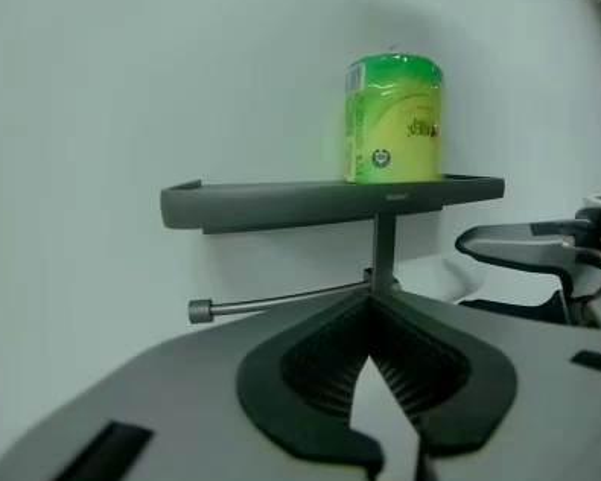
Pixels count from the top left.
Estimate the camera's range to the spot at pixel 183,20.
Depth: 156 mm.

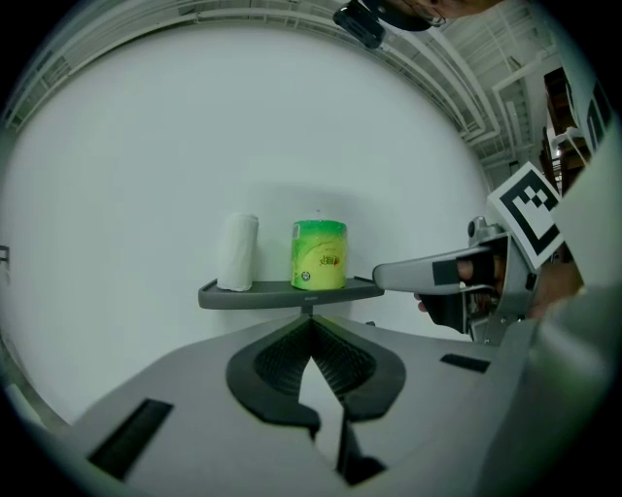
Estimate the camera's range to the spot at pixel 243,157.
Depth: 261 mm.

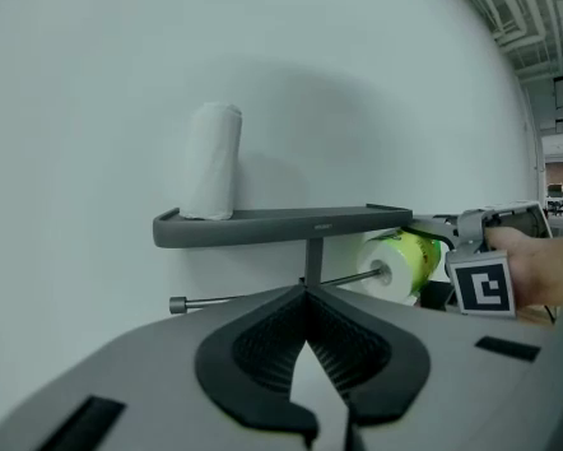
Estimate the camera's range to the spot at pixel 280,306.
Depth: 91 mm.

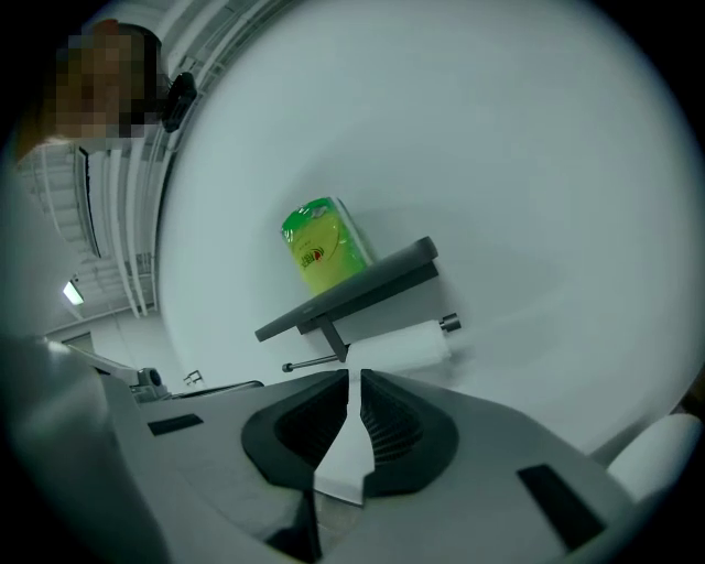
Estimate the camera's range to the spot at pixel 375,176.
Depth: 210 mm.

